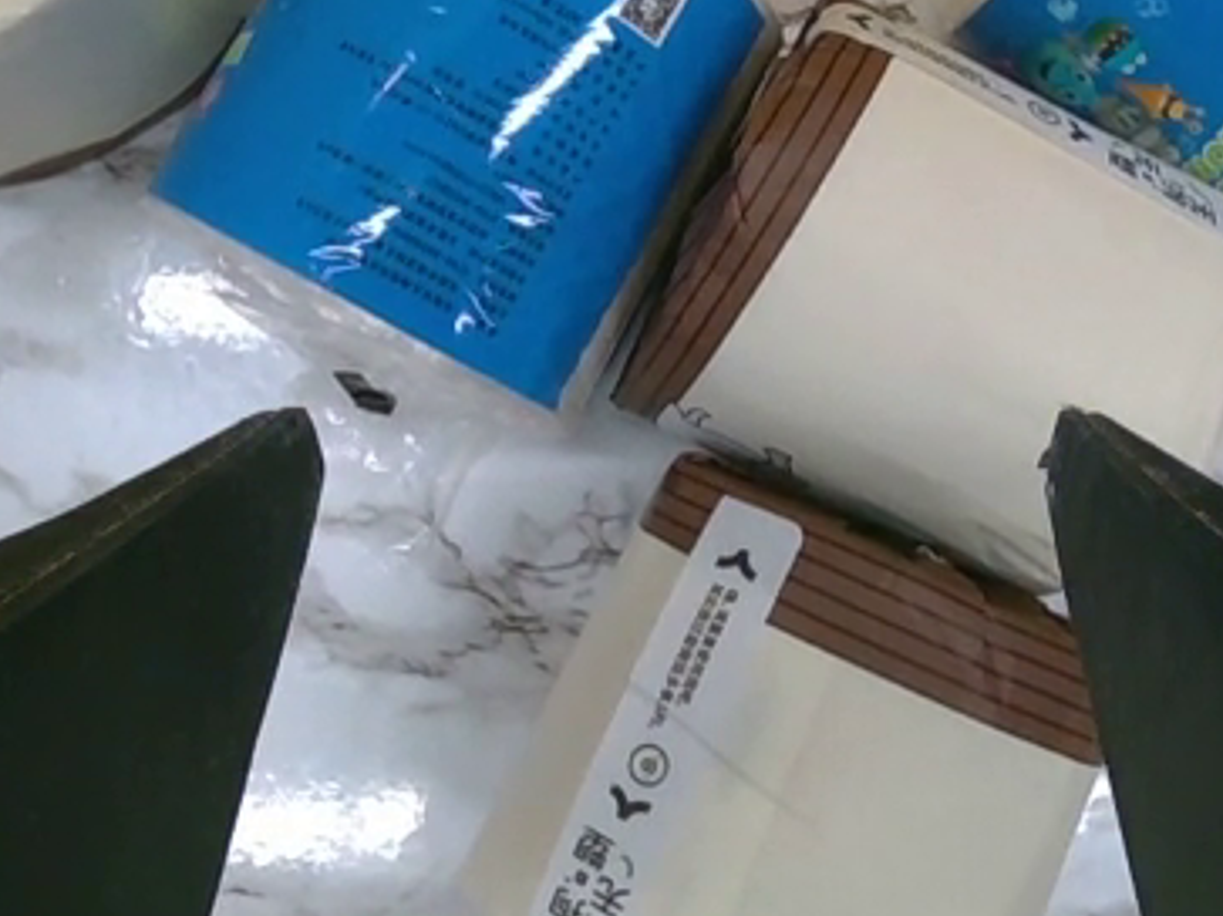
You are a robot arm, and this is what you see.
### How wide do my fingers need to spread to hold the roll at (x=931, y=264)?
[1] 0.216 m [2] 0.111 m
2

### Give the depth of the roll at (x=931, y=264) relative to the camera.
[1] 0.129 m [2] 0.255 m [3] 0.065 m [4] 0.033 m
2

